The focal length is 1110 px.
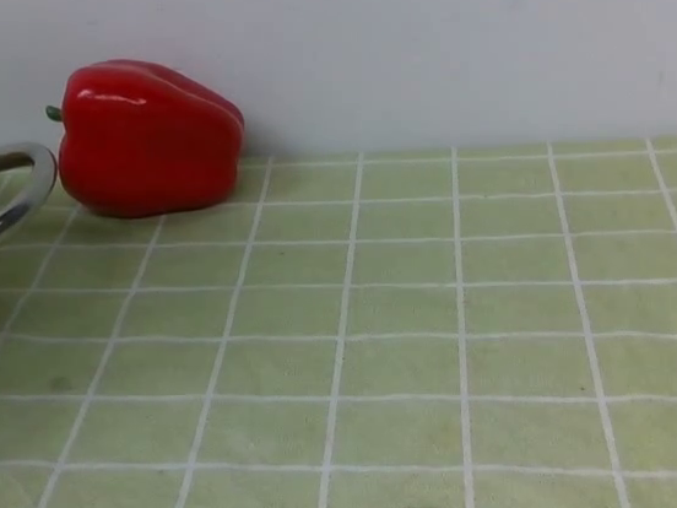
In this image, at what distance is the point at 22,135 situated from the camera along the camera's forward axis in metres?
0.529

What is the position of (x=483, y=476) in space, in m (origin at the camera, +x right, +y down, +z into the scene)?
(0.041, 0.064, 0.321)

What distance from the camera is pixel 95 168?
45.5 centimetres

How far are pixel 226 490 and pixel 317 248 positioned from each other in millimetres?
142

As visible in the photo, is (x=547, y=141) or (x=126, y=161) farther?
(x=547, y=141)

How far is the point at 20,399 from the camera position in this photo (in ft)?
1.186

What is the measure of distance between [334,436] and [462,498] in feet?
0.150

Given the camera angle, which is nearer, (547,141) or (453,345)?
(453,345)

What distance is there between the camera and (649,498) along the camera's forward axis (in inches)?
12.24

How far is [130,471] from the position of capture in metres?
0.327

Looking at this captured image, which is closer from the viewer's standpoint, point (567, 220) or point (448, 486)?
point (448, 486)

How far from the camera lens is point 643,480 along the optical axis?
12.51 inches

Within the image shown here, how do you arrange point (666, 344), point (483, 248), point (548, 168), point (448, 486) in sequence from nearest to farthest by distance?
point (448, 486)
point (666, 344)
point (483, 248)
point (548, 168)

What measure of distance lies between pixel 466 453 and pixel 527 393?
0.036 m

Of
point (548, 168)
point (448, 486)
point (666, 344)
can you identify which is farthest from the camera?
point (548, 168)

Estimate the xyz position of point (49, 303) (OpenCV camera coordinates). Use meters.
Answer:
(-0.110, 0.019, 0.415)

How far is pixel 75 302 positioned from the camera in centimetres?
41.4

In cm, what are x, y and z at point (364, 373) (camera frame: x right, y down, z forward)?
(0.9, 3.9, 36.6)

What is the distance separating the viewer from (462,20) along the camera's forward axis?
1.602ft

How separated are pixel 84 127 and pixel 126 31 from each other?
0.069m

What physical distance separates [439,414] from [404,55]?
20.5 cm

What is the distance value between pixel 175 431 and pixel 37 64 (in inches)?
9.27

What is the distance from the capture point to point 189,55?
0.503 m
